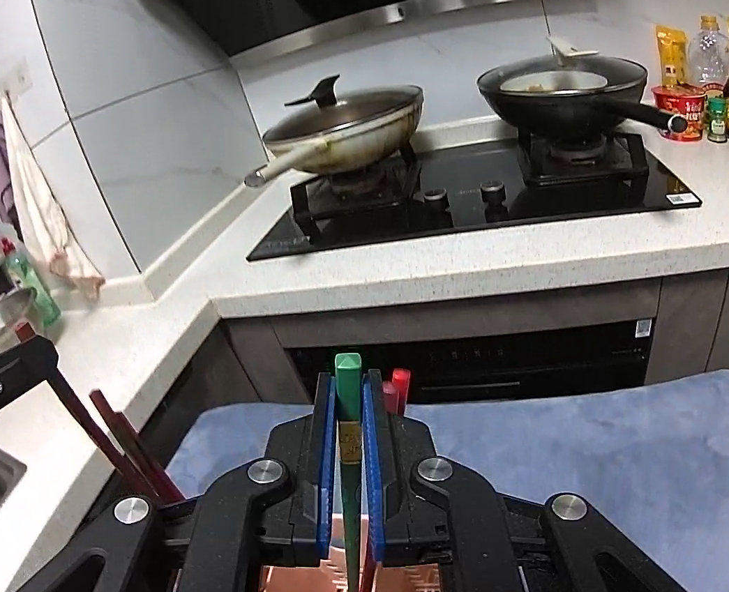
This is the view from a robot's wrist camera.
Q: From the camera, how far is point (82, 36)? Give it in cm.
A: 53.0cm
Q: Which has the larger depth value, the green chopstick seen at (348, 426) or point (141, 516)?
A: The green chopstick seen at (348, 426)
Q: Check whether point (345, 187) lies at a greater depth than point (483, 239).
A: Yes
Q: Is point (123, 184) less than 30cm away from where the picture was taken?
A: No
